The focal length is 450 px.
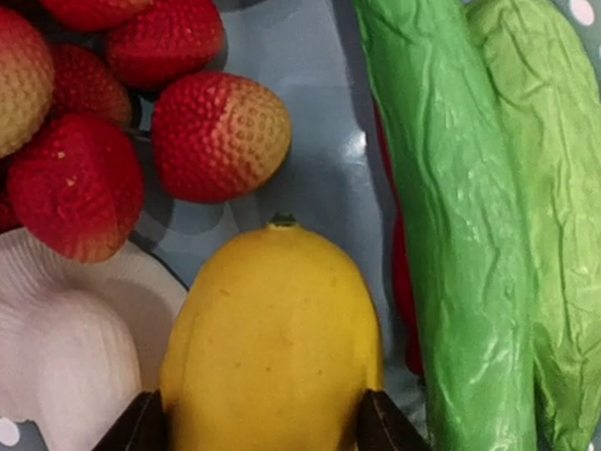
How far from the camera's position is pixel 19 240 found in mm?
108

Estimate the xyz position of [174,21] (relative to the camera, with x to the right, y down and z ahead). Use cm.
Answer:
(-3.4, -5.6, 11.2)

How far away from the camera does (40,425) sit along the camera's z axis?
9.7 cm

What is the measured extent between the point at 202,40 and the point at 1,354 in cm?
10.4

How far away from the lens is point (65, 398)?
9.1 cm

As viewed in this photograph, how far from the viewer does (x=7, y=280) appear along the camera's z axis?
0.103 metres

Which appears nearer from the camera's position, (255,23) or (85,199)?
(85,199)

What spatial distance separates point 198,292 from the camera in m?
0.095

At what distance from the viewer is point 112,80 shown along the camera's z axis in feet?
0.387

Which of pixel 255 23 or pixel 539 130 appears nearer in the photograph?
pixel 539 130

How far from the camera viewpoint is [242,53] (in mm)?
141

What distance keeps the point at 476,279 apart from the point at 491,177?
21mm

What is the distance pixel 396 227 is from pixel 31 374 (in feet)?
0.364

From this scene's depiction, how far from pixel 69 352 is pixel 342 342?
0.062 metres

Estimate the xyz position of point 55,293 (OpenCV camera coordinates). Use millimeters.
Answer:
(-63, 19, 104)

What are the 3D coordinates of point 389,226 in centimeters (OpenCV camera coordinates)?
(2.8, 0.0, 14.1)

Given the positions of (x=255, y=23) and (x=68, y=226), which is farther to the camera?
(x=255, y=23)

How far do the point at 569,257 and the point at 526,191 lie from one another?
0.020 m

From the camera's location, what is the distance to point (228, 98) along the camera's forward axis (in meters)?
0.110

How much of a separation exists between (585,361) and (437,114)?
7.6 cm

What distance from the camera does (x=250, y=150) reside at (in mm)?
114
